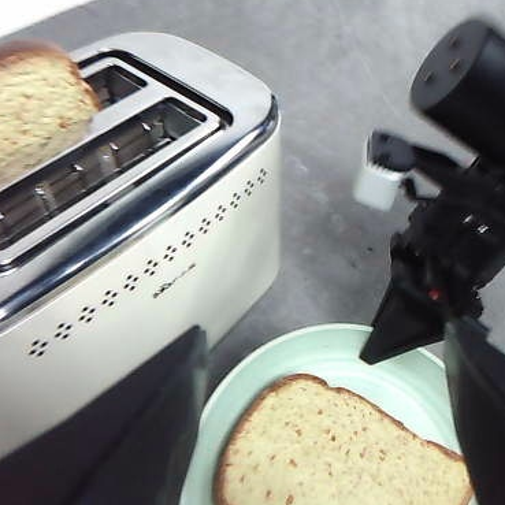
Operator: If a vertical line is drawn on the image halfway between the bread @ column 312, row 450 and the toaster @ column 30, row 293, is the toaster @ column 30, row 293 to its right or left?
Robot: left
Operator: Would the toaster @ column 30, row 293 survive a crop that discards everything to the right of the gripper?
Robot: yes
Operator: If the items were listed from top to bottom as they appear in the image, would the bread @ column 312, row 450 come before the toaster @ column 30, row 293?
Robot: no
